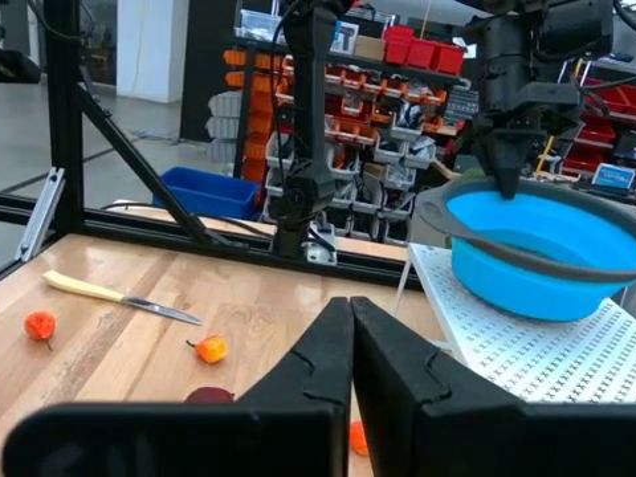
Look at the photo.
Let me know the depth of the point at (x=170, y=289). Approx. 59.4 cm.
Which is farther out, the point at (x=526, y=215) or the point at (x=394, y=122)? The point at (x=394, y=122).
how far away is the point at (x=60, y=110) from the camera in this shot Approx. 61.1 cm.
